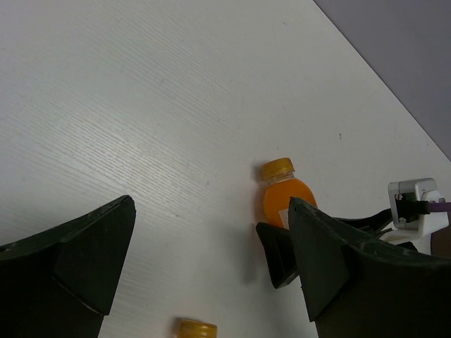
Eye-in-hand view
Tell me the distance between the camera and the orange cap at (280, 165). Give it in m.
0.34
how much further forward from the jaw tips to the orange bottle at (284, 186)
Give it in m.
0.11
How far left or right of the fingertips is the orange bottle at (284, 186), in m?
right: 0.08
